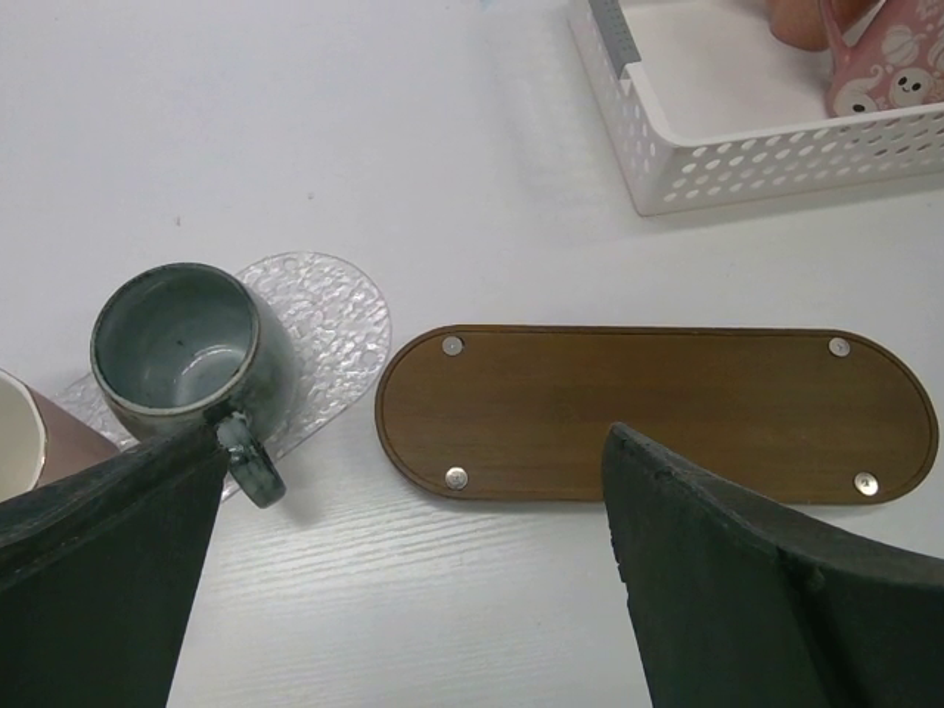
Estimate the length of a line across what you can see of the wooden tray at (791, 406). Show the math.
Physical span ≈ 30.7 cm
Edges: (376, 411), (935, 418)
Span in the image = sqrt((935 - 376)^2 + (418 - 411)^2) = 559 px
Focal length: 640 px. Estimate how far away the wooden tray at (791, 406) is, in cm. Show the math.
Depth = focal length * physical span / span in the image = 640 * 30.7 / 559 = 35.1 cm
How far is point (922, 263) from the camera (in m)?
0.414
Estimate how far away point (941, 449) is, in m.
0.369
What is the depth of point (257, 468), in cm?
29.0
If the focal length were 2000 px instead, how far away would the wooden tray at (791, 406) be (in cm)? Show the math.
Depth = focal length * physical span / span in the image = 2000 * 30.7 / 559 = 109.8 cm
